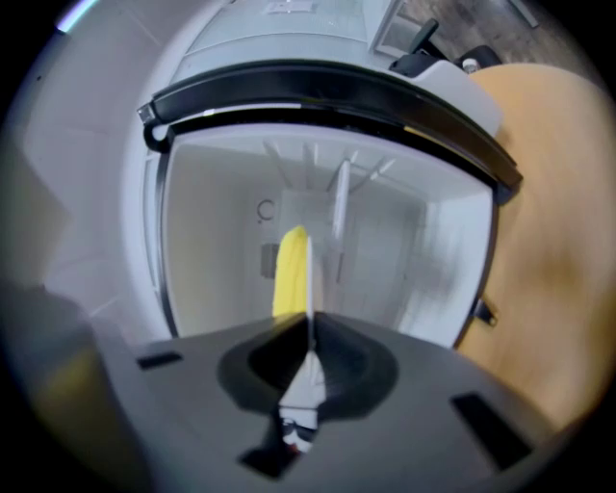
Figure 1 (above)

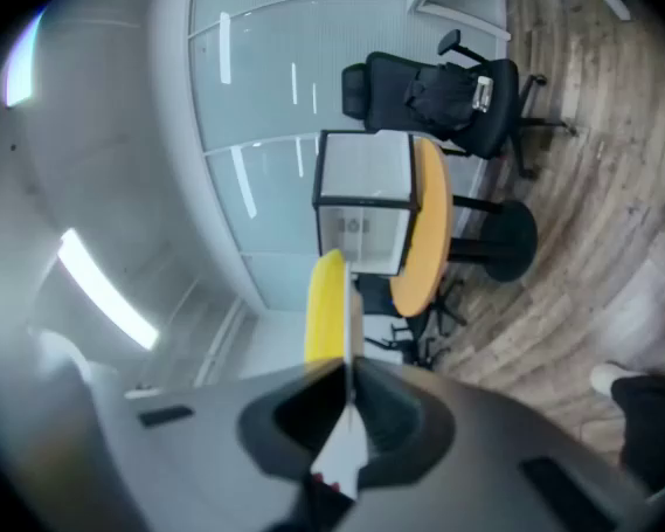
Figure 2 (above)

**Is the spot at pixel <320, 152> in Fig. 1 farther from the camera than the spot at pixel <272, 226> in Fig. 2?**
no

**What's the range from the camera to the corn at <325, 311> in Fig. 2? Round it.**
14 cm

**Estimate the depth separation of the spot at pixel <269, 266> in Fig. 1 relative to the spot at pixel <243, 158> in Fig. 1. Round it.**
18 cm

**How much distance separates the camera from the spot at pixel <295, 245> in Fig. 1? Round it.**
14 cm

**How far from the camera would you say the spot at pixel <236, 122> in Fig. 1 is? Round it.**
10 cm

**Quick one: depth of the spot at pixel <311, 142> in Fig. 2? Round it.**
112 cm

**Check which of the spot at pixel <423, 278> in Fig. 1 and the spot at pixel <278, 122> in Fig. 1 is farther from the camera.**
the spot at pixel <423, 278> in Fig. 1

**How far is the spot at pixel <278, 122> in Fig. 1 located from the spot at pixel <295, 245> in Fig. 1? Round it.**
11 cm

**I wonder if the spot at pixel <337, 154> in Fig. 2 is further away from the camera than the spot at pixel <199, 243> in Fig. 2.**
no

